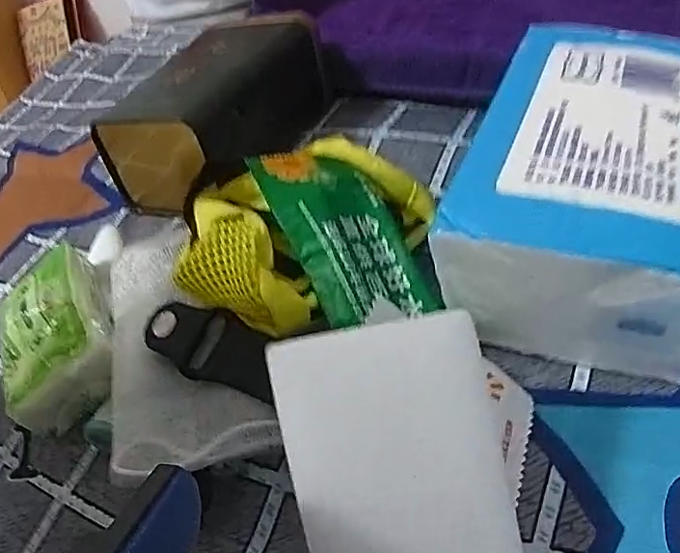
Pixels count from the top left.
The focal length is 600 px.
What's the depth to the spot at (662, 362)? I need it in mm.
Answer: About 174 millimetres
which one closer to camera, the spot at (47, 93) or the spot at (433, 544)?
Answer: The spot at (433, 544)
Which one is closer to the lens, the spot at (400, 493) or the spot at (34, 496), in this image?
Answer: The spot at (400, 493)
